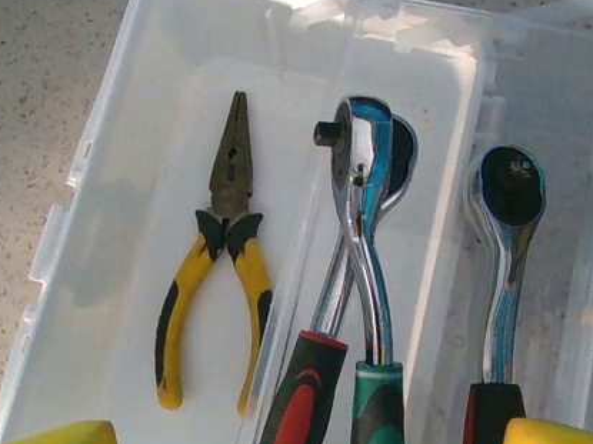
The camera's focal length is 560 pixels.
By my estimate, the spot at (443, 371) is 26.5cm from the camera.
As the crow flies, the spot at (415, 417) to the green-handled ratchet at (373, 436) is 10.1cm.
Of the spot at (415, 417) and the red-handled ratchet at (306, 393), the more distant from the viewpoint is the spot at (415, 417).
Comparing the green-handled ratchet at (373, 436) and the spot at (89, 196), the more distant object is the spot at (89, 196).
distance from the red-handled ratchet at (306, 393) to the spot at (232, 229) is roughly 11.3cm
The additional distance from the camera to the spot at (189, 179), beyond the spot at (435, 6), is 7.8cm.
The straight-line distance between the spot at (443, 371) and the spot at (189, 179) is 16.0cm.
